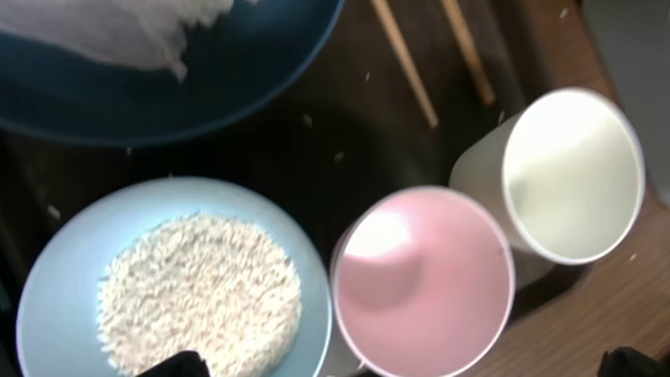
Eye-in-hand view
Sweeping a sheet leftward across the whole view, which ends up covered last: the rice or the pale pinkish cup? the rice
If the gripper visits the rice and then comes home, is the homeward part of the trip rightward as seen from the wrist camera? yes
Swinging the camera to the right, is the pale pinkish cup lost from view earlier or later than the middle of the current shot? later
